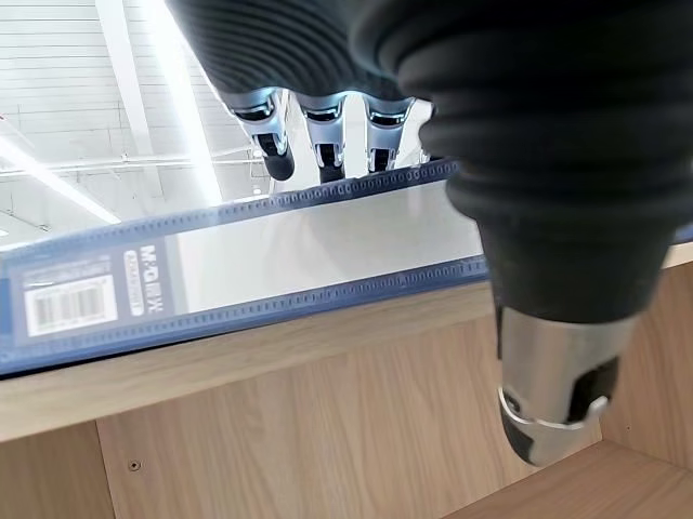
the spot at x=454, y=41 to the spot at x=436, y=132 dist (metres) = 0.014
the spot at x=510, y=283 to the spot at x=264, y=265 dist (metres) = 0.065
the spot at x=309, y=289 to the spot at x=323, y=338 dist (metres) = 0.030
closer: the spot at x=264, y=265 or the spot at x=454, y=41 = spot at x=454, y=41
